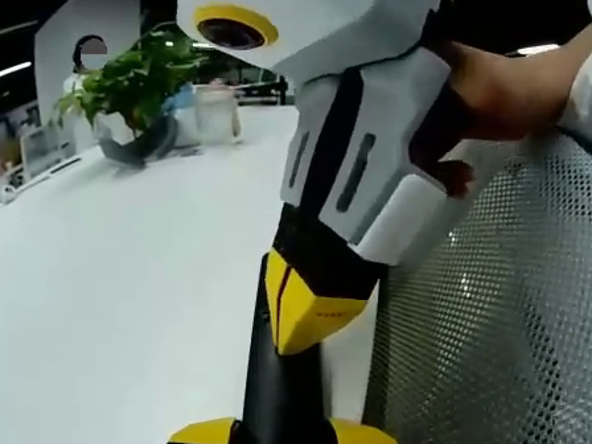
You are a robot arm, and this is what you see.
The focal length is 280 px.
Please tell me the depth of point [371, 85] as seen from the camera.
I'd say 7.9 centimeters.
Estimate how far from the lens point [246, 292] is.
Around 19.6 centimeters.
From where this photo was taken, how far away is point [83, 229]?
Looks like 29.1 centimeters.
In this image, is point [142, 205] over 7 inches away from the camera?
Yes.
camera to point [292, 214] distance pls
11.8 centimeters, roughly.
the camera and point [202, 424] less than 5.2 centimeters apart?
No.
